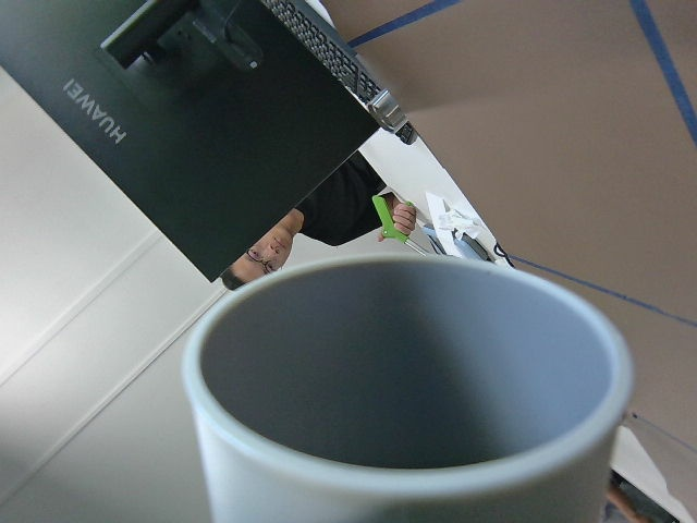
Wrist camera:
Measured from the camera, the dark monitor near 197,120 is 667 mm away.
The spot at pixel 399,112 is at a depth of 707 mm.
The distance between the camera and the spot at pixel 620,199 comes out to 461 mm.
